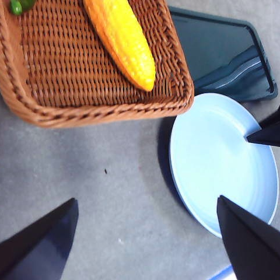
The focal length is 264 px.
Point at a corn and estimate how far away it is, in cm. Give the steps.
Pixel: (120, 38)
Edge pixels: (107, 50), (142, 32)
Span in pixels = √((142 − 107)² + (50 − 32)²) = 39 px
Real span ≈ 4.5 cm
Distance = focal length × real span ÷ span in pixels = 264 × 4.5 ÷ 39 = 30.5 cm
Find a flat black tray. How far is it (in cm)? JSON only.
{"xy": [219, 52], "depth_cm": 46.4}
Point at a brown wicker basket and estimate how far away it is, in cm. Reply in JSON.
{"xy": [45, 111], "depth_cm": 20.8}
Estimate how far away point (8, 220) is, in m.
0.231
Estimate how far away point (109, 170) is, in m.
0.294
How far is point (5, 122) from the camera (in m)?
0.253
